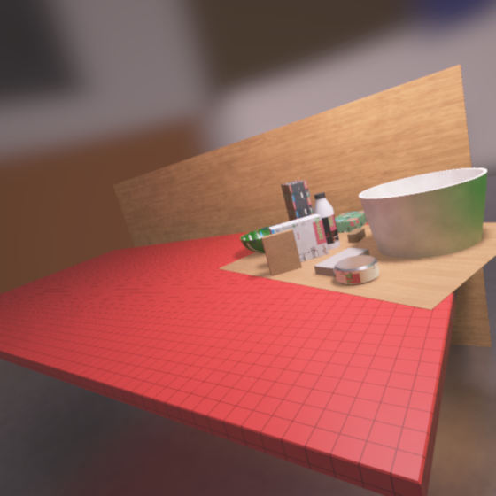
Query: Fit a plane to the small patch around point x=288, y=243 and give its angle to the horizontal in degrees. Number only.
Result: 90
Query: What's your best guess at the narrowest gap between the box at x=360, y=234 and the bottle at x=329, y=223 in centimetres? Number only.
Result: 2
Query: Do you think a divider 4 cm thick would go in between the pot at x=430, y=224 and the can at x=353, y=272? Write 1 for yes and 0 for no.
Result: 1
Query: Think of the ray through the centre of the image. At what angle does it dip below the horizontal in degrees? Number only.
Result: 13
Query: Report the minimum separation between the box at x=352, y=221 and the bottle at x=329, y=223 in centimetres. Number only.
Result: 11
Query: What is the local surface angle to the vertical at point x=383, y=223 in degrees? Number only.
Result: 9
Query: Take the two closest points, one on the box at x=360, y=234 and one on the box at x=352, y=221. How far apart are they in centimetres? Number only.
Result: 6
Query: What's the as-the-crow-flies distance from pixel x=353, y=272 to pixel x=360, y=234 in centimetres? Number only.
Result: 32
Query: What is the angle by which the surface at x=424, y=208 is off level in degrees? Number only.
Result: 82
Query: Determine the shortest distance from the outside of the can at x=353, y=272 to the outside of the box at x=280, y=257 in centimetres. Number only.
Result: 14
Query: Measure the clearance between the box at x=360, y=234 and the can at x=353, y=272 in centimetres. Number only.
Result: 22
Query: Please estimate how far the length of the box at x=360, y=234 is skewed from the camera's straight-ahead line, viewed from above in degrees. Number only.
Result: 44
